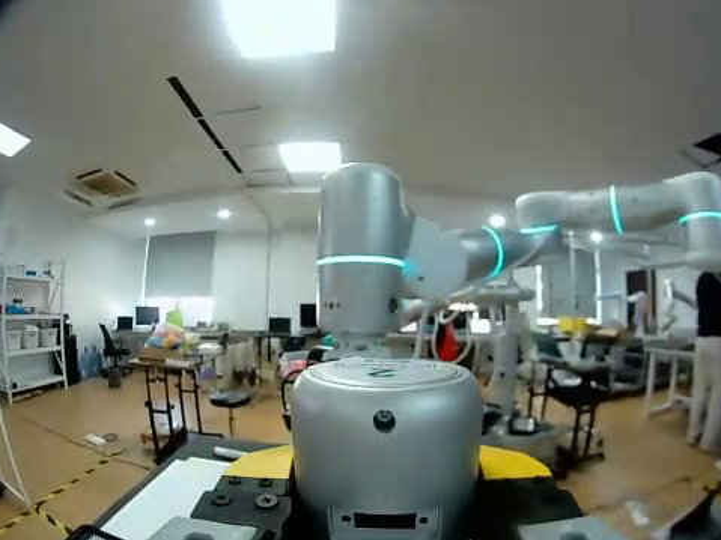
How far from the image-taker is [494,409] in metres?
1.99

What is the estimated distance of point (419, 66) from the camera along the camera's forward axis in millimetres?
1818

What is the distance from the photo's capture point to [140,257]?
4.80 m

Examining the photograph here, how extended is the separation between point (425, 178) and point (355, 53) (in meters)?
2.12

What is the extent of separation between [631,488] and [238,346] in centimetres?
383.4

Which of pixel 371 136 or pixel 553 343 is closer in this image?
pixel 553 343

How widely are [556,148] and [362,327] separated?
10.320ft

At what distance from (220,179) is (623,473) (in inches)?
189.18

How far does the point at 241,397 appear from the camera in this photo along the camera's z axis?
84.29 inches

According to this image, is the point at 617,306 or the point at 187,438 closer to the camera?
the point at 187,438

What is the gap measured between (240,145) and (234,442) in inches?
114.82

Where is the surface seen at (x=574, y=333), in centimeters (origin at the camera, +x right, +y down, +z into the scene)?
(305.1, 83.0, 376.5)

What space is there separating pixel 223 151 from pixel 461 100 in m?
2.27

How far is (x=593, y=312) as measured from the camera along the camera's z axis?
418.9 centimetres

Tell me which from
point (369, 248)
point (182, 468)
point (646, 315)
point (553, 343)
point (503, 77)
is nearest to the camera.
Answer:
point (369, 248)

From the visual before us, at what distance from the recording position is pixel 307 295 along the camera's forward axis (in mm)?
4970

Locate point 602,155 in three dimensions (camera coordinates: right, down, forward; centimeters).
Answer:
(235.8, -126.3, 237.8)

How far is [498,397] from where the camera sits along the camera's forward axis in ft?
6.40

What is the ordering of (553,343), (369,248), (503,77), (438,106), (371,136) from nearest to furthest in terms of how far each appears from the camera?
(369,248) < (503,77) < (553,343) < (438,106) < (371,136)

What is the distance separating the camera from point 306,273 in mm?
5026

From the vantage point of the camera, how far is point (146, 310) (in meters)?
4.55

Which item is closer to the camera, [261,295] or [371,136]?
[371,136]

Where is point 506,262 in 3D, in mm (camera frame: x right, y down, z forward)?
(273, -20, 556)
